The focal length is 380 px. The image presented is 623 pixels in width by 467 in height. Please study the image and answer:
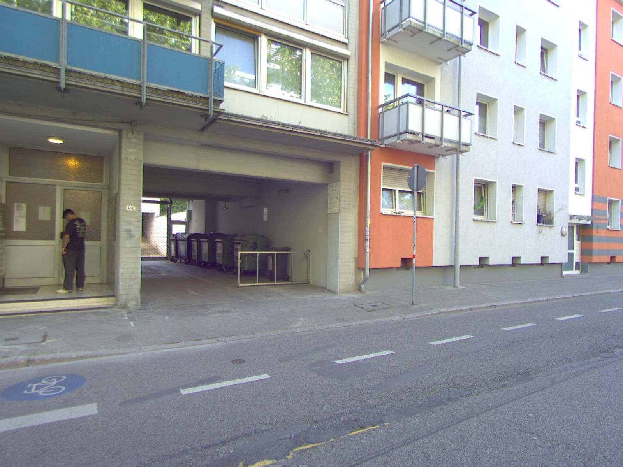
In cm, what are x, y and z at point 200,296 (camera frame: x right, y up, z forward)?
(-245, -134, 838)

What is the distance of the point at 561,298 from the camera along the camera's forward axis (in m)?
10.6

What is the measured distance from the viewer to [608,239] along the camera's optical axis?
18259 millimetres

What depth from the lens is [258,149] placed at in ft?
30.4

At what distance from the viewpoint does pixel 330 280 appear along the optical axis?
10.3m

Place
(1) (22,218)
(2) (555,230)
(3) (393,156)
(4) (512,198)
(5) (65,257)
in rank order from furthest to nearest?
(2) (555,230) > (4) (512,198) > (3) (393,156) > (1) (22,218) > (5) (65,257)

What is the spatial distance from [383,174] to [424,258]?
2760 millimetres

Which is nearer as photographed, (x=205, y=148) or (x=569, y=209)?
(x=205, y=148)

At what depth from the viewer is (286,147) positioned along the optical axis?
924 cm

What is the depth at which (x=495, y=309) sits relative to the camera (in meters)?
8.67

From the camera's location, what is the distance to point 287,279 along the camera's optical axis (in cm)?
1125

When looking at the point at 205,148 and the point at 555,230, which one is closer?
the point at 205,148

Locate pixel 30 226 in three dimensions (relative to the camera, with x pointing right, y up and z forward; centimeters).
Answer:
(-642, 15, 851)

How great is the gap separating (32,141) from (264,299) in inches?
242

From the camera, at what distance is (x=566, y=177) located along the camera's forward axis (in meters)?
16.3

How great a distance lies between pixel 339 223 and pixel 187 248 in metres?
10.1

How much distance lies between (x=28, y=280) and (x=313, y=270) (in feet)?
23.3

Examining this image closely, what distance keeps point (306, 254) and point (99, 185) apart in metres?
5.83

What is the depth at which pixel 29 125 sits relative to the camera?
7.03 m

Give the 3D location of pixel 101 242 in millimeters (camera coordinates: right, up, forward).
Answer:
(-5199, -215, 9274)

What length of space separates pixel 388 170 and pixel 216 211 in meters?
10.2

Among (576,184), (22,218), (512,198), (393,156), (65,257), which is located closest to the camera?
(65,257)
